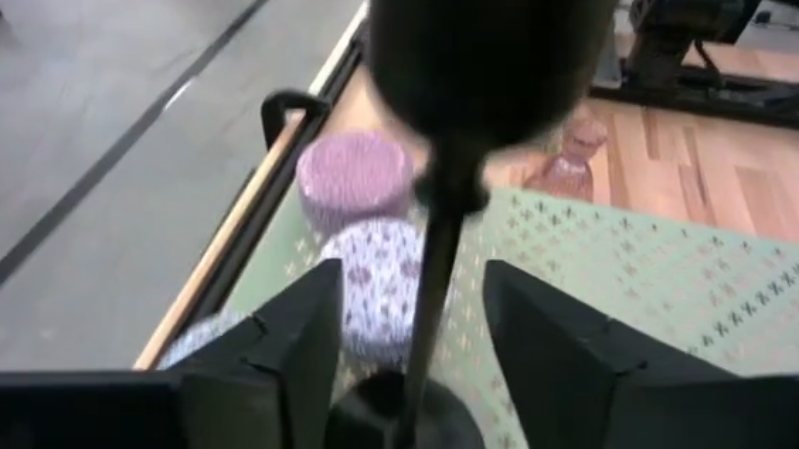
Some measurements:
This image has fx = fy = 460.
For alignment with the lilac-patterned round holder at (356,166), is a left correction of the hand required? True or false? true
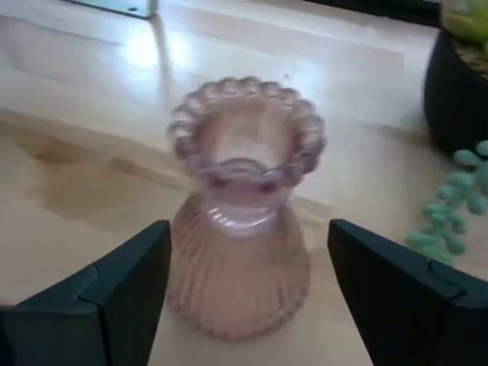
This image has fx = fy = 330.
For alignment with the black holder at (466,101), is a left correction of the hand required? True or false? false
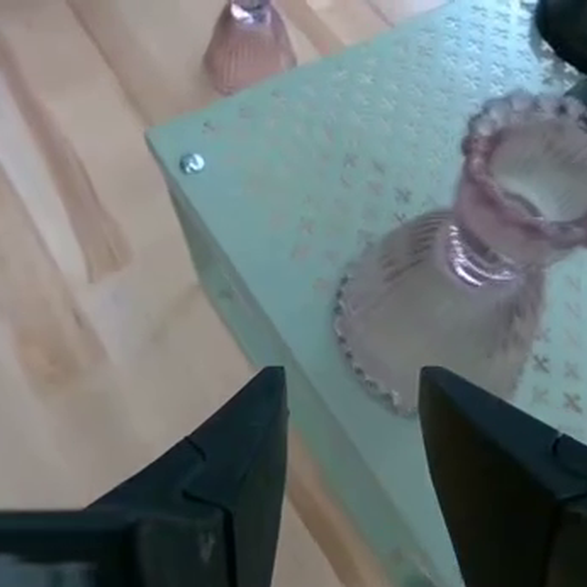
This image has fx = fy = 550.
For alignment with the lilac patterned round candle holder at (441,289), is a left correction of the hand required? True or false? false
